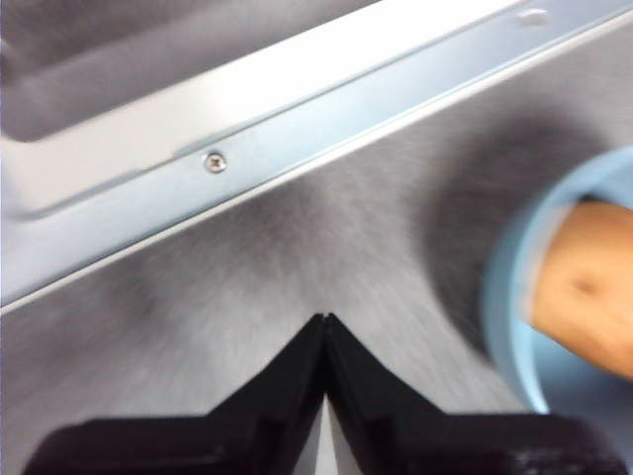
To line the gripper up with the blue bowl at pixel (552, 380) in its own frame, it must move 6.0 cm down.
The off-center distance of the orange-brown potato from the gripper centerline is 9.2 cm to the right.
With respect to the gripper tips, the lateral displacement of the blue bowl is 10.2 cm to the right.
